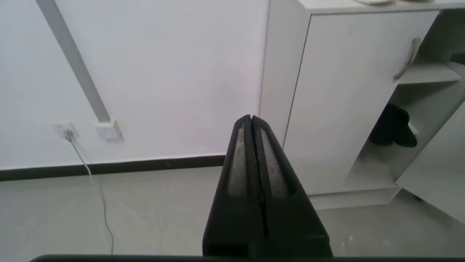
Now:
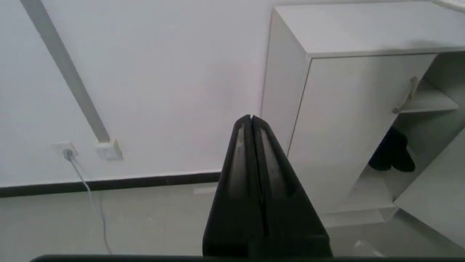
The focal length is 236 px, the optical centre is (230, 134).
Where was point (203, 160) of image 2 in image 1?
[203, 142]
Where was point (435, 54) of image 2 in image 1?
[437, 11]
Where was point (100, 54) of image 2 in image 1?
[101, 27]
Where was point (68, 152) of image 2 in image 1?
[68, 132]
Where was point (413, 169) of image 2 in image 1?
[414, 145]
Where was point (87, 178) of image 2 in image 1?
[88, 161]
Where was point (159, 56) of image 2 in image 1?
[159, 30]
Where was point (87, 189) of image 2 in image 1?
[88, 172]
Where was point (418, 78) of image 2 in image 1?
[419, 39]
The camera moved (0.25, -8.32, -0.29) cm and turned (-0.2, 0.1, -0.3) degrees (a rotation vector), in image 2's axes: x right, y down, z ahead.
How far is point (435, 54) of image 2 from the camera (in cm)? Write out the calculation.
In image 1: (437, 11)
Lens distortion: too large to triangulate
Depth by eye ≈ 46.8 cm
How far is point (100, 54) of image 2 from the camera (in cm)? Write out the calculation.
In image 1: (101, 27)
Lens distortion: small
Without the rotation = (101, 27) rotated by (0.2, -0.1, 0.3) degrees = (101, 25)
Shift in y = 25 − 54 = -29 px
Pixels from centre = 25 − 134 = -109 px
Depth = (focal length × move down − pixels from centre × move ahead) ÷ shift = (236 × (-8.32) − (-109) × (-0.29)) ÷ (-29) = (-1963.52 − 31.61) ÷ (-29) = -1995.13 ÷ (-29) = 68.8 cm
